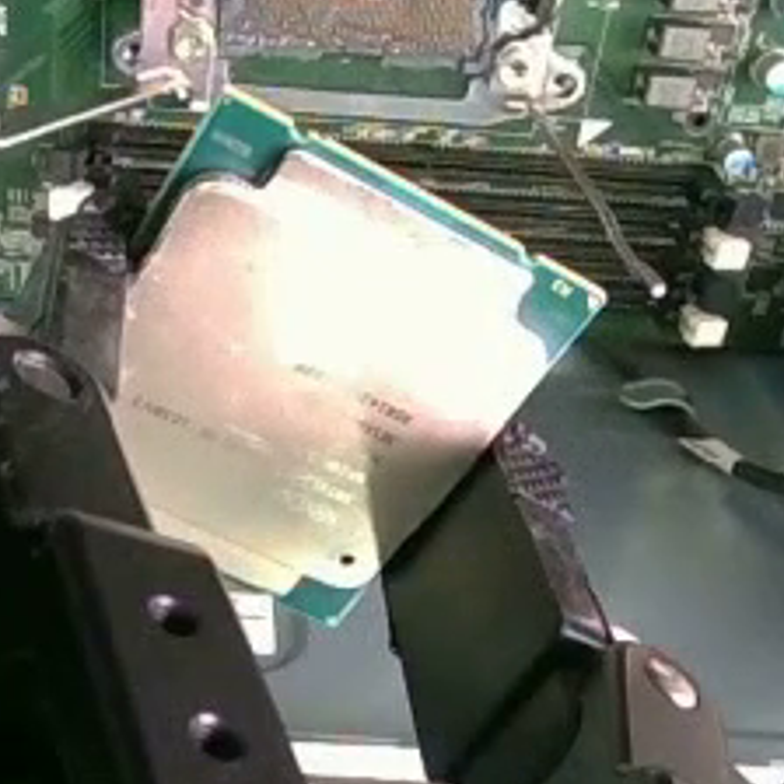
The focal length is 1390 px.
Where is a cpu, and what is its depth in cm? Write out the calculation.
Location: (355, 341)
Edge pixels: (133, 275), (469, 462)
Size in pixels = √((469 - 133)² + (462 - 275)²) = 385 px
Actual size ≈ 4.3 cm
Distance = focal length · actual size / size in pixels = 1390 · 4.3 / 385 = 15.5 cm
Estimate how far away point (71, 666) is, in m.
0.085
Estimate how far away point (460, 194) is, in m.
0.316
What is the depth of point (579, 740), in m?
0.120
